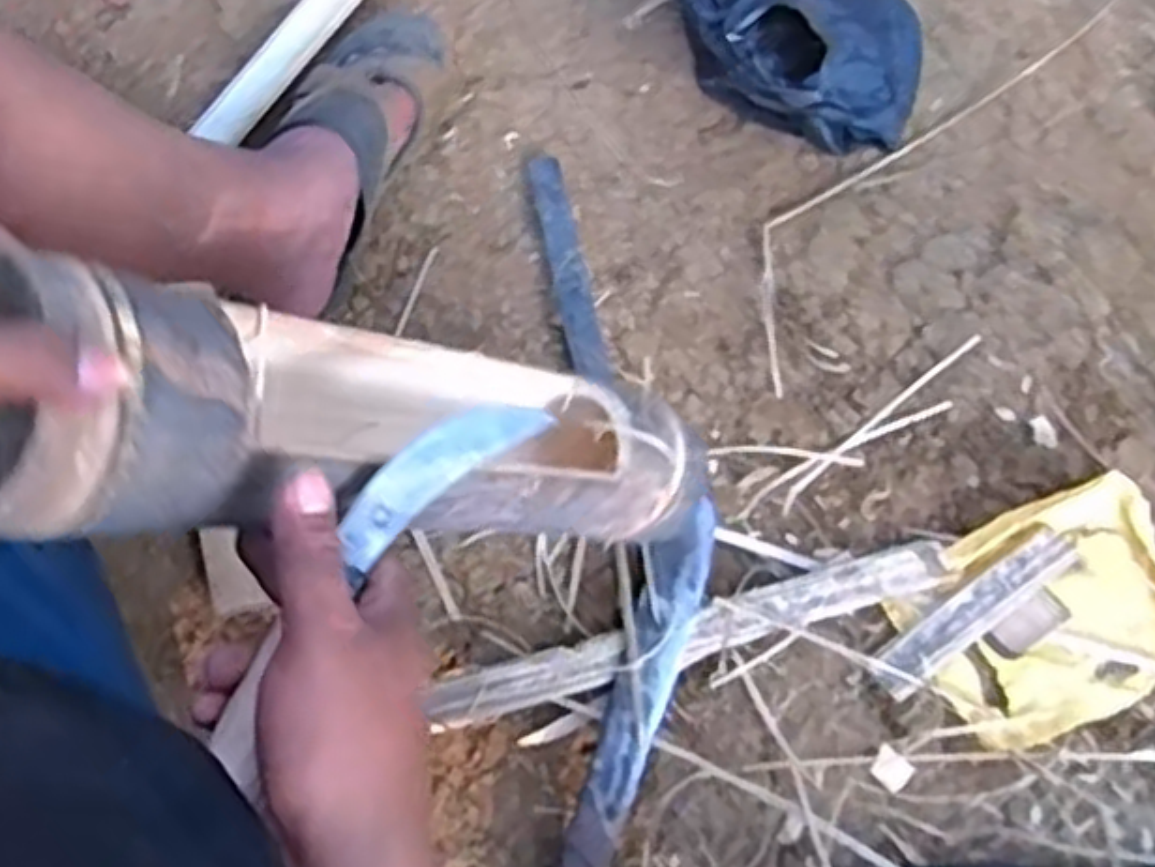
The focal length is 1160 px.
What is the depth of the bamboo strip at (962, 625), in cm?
77.0
